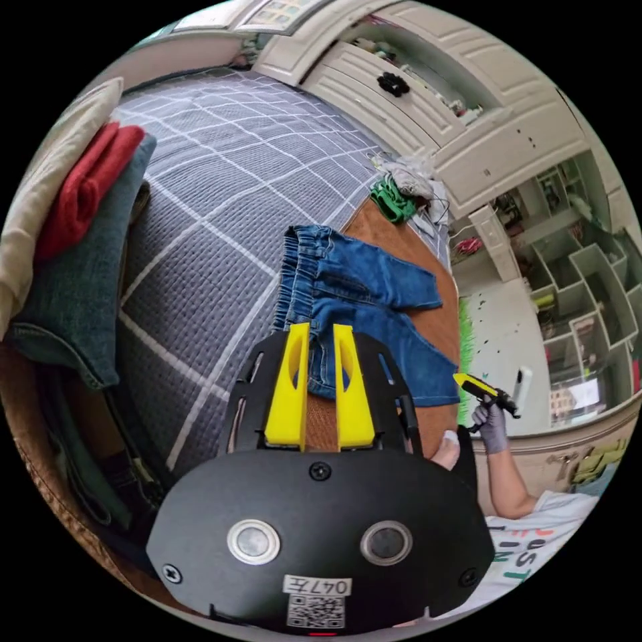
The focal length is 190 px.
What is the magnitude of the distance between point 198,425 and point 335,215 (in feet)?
2.396

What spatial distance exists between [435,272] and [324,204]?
2.461ft

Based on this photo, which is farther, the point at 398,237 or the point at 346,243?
the point at 398,237

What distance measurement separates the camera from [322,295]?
454mm

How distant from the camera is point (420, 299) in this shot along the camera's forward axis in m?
0.727

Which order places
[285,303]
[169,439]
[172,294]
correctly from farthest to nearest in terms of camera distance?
[285,303] → [172,294] → [169,439]

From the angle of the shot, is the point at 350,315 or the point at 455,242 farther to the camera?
the point at 455,242

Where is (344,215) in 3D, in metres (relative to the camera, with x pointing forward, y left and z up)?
(0.646, -0.084, 0.426)

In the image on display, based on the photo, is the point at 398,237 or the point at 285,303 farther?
the point at 398,237

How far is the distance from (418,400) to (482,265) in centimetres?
294.7

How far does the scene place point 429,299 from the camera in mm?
779

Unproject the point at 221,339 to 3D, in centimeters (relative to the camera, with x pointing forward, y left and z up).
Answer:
(31.3, 18.5, -2.4)

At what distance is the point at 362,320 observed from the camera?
511 millimetres

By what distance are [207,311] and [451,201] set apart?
2.225m

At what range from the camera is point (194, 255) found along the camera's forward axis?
0.321m

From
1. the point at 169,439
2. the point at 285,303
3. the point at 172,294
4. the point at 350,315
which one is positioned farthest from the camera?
the point at 350,315

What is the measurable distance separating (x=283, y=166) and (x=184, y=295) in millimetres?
616

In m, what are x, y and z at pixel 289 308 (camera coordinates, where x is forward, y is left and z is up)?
(0.396, 0.069, 0.037)

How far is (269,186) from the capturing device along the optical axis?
49.2 cm

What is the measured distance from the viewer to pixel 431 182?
118.1 centimetres

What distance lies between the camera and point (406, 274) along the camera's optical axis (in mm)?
712

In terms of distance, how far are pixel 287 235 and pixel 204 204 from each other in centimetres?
23.6

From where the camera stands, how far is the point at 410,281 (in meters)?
0.713
